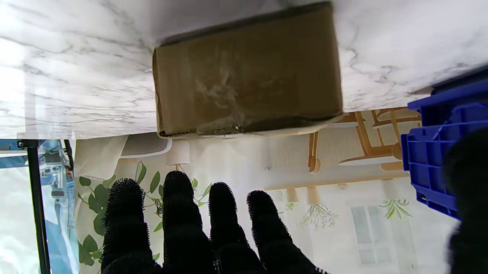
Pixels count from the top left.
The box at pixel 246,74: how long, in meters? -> Approximately 0.08 m.
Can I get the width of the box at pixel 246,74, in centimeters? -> It measures about 5 cm.
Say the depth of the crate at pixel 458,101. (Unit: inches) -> About 8 in.
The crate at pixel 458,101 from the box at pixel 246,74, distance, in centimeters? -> Somewhere around 26 cm.
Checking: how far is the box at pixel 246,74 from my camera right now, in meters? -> About 0.09 m.
